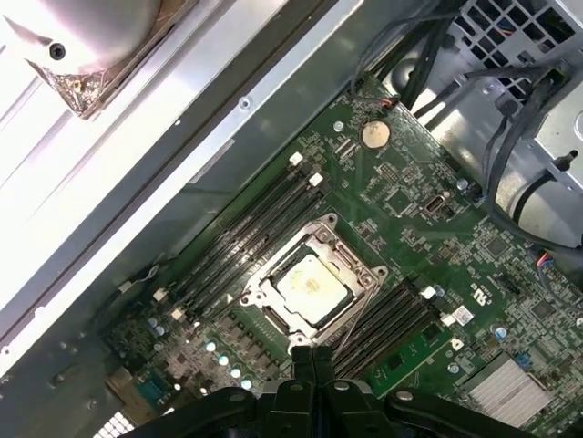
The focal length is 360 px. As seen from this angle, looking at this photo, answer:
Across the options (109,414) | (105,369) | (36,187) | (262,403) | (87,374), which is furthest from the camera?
(36,187)

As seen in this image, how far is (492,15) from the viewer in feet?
0.724

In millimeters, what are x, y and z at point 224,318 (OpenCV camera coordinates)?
(-51, 75, 284)

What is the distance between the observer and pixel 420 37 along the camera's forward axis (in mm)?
273

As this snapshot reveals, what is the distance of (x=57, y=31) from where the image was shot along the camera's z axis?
258 millimetres

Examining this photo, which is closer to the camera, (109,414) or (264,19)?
(109,414)

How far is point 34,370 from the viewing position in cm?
20.7

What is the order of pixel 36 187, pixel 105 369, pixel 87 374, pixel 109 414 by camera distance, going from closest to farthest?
1. pixel 87 374
2. pixel 109 414
3. pixel 105 369
4. pixel 36 187

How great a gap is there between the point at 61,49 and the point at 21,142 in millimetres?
104

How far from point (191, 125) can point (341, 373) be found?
0.750ft

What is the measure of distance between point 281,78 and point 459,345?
0.246 metres

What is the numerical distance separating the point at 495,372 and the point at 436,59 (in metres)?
0.239

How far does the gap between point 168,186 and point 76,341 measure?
174 millimetres

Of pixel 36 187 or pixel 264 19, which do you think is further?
pixel 36 187

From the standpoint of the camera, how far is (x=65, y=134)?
1.045 ft

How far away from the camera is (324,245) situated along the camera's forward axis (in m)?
0.272

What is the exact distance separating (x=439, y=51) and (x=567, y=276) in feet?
0.653

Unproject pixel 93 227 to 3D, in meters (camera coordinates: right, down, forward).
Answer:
(-0.074, 0.002, 0.136)

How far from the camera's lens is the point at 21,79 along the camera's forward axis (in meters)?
0.321

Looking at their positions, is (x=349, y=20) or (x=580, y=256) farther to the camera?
(x=580, y=256)

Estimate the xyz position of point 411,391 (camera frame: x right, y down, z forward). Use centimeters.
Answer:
(3.7, 5.1, 10.9)

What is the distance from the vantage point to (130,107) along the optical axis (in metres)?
0.310

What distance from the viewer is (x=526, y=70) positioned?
22.8 centimetres
